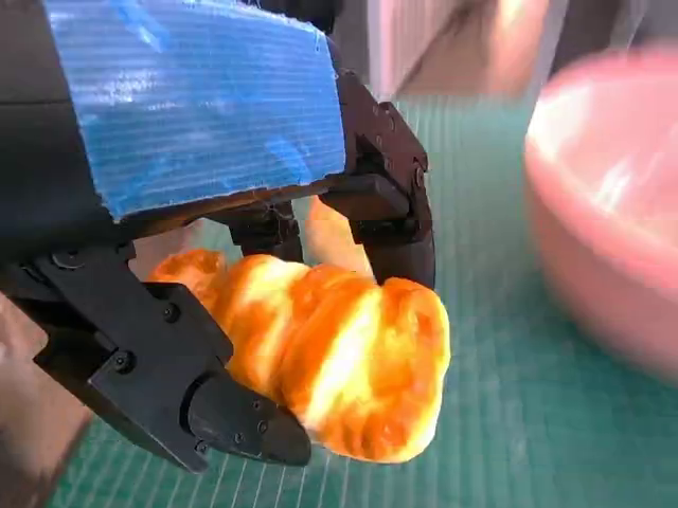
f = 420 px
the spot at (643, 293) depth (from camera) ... 15.8 cm
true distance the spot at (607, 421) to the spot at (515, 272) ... 9.8 cm
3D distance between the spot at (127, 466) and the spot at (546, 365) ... 21.6 cm
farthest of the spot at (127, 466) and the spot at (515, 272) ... the spot at (515, 272)
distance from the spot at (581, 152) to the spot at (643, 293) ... 12.7 cm
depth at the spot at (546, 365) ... 21.8 cm
